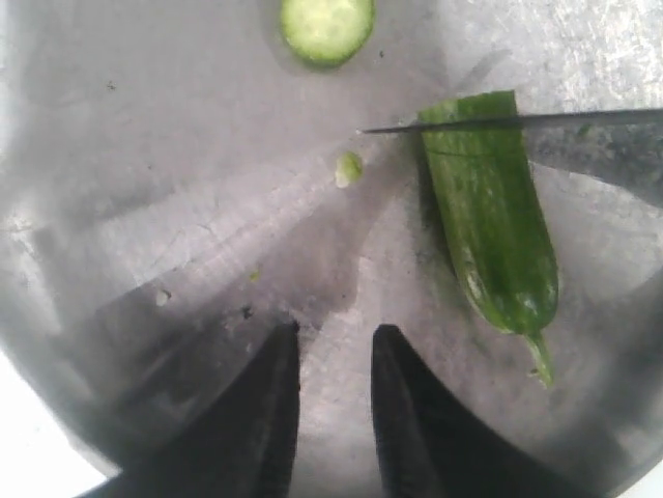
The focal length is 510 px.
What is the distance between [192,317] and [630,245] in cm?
13.7

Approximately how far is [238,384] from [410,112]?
0.297 ft

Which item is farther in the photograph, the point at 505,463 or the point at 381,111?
the point at 381,111

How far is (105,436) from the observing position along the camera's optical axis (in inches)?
4.87

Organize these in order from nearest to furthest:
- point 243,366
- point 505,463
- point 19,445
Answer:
1. point 505,463
2. point 243,366
3. point 19,445

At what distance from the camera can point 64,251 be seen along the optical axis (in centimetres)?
12.3

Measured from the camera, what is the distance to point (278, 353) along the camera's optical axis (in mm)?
110

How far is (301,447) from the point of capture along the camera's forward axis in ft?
0.46

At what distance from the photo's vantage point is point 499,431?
0.08m

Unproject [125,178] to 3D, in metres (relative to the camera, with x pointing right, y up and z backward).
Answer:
(-0.050, 0.012, -0.126)

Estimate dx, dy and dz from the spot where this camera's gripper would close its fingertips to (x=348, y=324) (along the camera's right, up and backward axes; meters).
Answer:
(0.003, 0.005, -0.021)

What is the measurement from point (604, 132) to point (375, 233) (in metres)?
0.08

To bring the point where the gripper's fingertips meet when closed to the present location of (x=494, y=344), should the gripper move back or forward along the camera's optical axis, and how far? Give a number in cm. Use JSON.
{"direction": "forward", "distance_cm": 3.3}

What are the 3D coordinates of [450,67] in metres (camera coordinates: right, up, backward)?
(0.035, 0.045, -0.148)

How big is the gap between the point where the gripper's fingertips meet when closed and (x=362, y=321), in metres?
0.02

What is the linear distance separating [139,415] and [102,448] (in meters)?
0.01

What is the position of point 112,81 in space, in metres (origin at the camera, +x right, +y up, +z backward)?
(-0.053, 0.035, -0.125)

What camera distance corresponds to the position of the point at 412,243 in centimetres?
14.5

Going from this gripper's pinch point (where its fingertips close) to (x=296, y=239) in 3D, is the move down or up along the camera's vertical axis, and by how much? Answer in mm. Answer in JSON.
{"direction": "up", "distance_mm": 28}

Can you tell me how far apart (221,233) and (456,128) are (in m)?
0.07

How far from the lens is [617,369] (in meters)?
0.16

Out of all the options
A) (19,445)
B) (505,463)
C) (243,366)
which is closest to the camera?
(505,463)

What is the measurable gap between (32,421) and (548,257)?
0.440ft

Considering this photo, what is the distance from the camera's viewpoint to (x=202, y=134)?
13.0 centimetres

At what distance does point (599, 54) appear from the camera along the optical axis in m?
0.16

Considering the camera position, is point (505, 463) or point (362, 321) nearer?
point (505, 463)

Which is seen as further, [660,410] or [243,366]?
[660,410]
